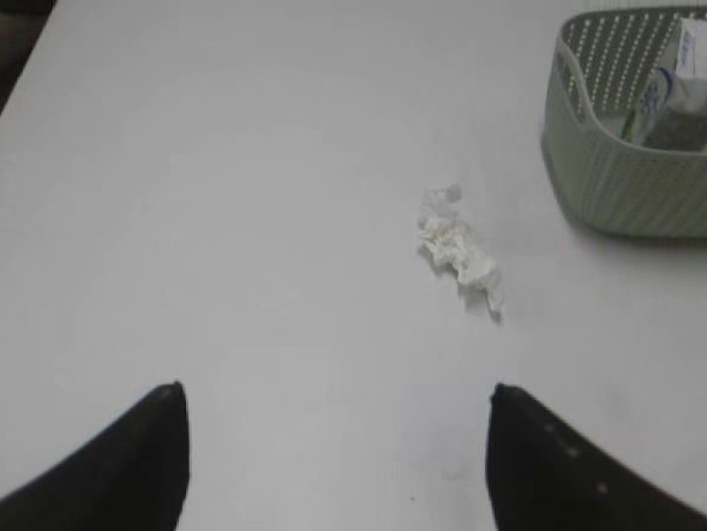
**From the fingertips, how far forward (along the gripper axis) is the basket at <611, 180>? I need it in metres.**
0.270 metres

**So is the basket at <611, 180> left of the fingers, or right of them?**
Right

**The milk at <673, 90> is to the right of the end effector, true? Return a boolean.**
True

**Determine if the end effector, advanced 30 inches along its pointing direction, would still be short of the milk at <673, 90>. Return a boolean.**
False

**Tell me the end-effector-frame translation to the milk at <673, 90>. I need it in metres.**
Right by 0.215 metres, up by 0.047 metres and forward by 0.291 metres

